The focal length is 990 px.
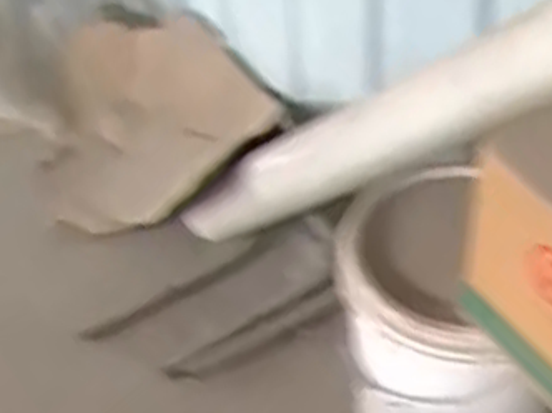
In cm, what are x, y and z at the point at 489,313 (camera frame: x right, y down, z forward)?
(23.4, 11.8, 107.4)

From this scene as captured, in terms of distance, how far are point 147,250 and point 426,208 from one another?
2.311 feet

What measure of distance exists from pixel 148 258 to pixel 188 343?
18.7cm

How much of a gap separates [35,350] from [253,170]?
50.4cm

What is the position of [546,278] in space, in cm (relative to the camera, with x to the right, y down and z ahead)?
(26.6, 7.1, 96.5)

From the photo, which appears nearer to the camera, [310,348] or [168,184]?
[310,348]

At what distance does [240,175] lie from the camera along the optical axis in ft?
5.417

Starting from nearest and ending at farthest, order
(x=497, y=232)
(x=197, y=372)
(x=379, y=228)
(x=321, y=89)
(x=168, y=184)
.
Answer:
(x=497, y=232) → (x=379, y=228) → (x=197, y=372) → (x=321, y=89) → (x=168, y=184)

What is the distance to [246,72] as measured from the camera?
226.2 centimetres

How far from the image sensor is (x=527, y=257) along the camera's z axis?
968mm

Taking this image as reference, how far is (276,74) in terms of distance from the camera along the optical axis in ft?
8.045

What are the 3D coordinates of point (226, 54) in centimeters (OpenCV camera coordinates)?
(-11.1, -34.4, 223.8)

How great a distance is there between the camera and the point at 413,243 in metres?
1.281

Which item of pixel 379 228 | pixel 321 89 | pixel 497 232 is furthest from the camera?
pixel 321 89

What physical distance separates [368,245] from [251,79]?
102.1cm

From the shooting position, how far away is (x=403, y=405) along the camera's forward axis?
1.384 m

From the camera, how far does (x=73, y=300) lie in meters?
1.803

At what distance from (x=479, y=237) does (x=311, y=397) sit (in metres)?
0.787

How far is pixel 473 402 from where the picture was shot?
131.4cm

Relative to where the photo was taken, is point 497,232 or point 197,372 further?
point 197,372

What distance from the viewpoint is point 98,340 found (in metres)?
1.761

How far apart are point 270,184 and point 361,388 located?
387mm

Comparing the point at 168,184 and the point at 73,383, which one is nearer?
the point at 73,383
